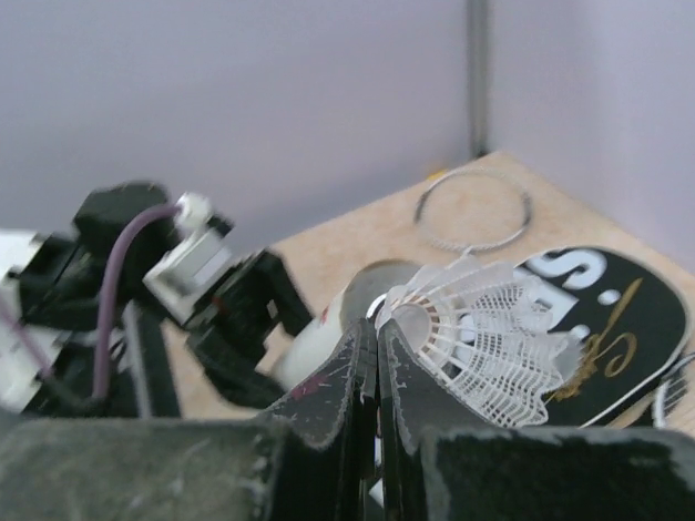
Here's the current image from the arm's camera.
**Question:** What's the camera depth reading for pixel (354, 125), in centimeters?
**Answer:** 87.3 cm

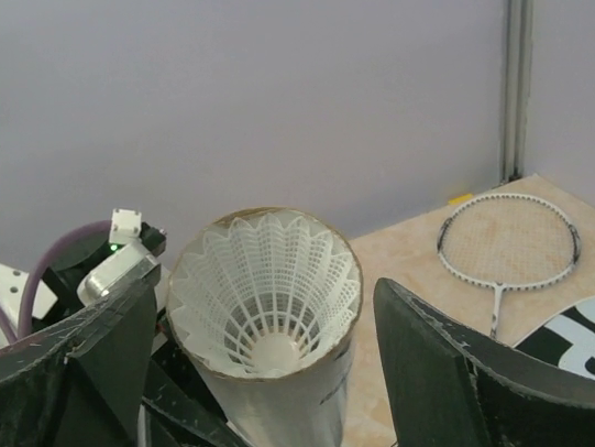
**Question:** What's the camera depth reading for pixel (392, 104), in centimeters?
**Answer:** 79.6 cm

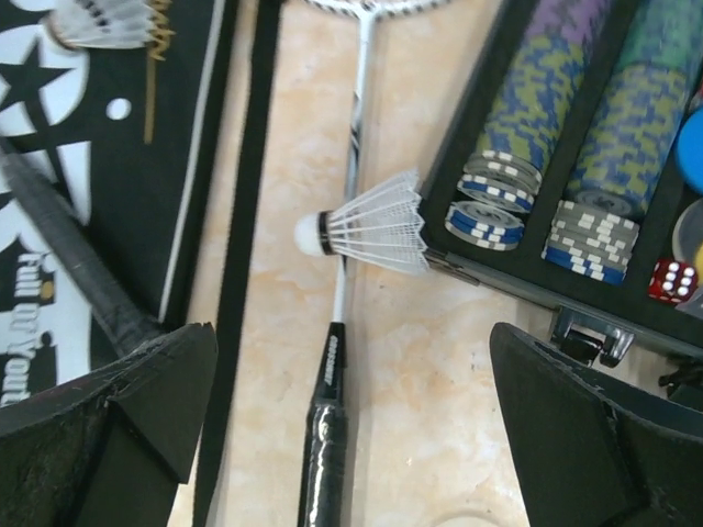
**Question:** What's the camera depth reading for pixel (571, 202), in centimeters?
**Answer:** 23.1 cm

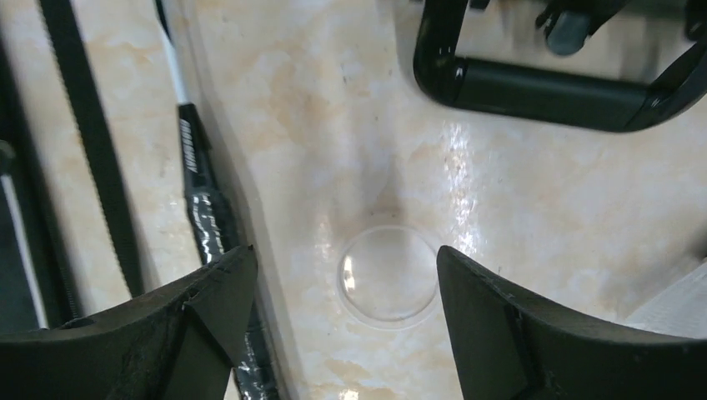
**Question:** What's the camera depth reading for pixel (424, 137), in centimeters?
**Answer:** 20.2 cm

